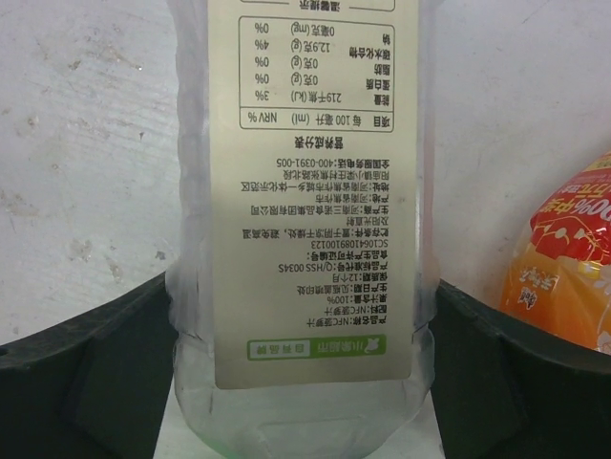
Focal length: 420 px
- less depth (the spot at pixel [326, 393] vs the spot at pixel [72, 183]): spot at pixel [326, 393]
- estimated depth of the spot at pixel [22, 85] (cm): 16.9
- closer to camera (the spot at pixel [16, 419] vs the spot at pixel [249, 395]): spot at pixel [16, 419]
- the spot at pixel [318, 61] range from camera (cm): 9.7
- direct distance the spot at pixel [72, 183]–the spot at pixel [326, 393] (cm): 13.7
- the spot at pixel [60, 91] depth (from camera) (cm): 17.0
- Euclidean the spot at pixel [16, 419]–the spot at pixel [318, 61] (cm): 9.0
